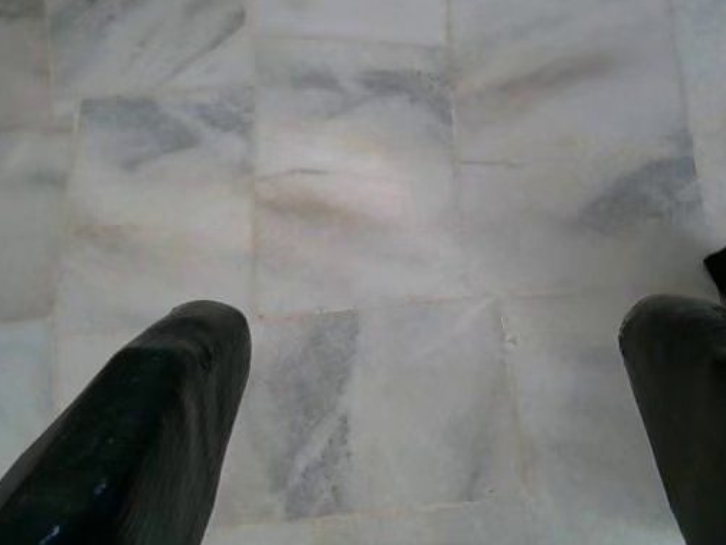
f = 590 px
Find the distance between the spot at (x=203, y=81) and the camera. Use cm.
Roughly 88.2 centimeters
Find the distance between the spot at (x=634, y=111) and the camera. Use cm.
Roughly 80.0 centimeters
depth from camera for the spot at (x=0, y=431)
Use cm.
Roughly 75.0 centimeters
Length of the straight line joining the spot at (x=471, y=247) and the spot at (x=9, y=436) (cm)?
Roughly 62.8 centimeters
